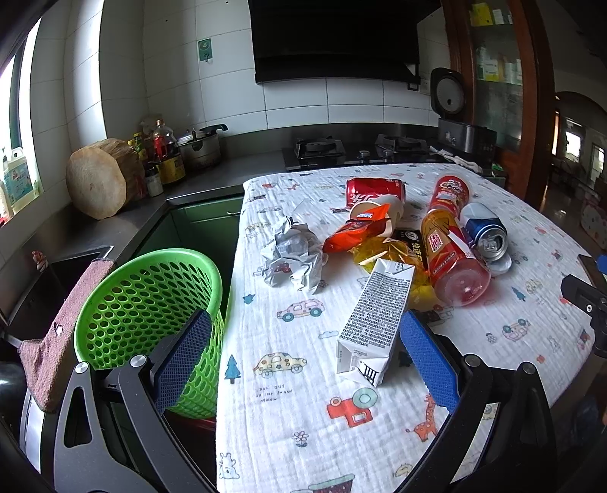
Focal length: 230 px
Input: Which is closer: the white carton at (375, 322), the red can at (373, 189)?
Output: white carton
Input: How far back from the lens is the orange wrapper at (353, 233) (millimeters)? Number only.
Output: 292
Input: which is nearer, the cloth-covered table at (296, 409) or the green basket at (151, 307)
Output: cloth-covered table
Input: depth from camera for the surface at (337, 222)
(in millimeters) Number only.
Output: 427
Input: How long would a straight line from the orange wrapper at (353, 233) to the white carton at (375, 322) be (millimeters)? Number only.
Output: 147
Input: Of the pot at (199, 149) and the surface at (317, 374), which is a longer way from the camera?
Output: pot at (199, 149)
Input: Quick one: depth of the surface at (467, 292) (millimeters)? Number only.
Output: 215
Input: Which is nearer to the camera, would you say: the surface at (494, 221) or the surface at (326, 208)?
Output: surface at (494, 221)
